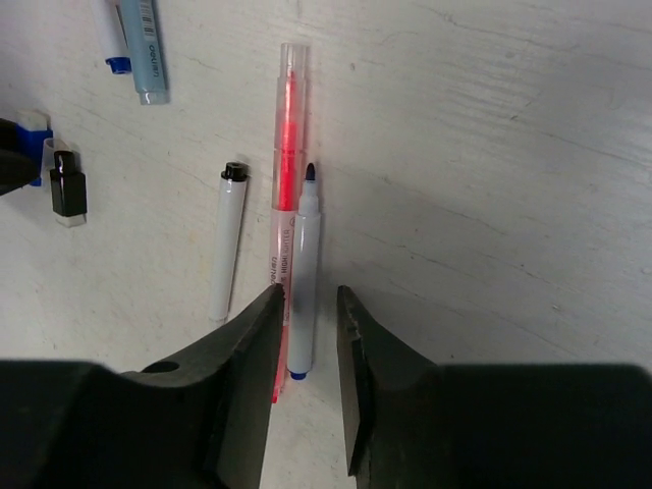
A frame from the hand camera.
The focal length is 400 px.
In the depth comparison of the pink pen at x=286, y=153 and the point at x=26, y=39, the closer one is the pink pen at x=286, y=153.
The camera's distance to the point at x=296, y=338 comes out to 16 cm.
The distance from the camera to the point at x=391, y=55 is 12 cm.
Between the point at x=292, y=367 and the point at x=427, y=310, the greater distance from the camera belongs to the point at x=292, y=367.
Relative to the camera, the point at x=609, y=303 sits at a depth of 11 cm.
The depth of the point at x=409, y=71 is 12 cm.
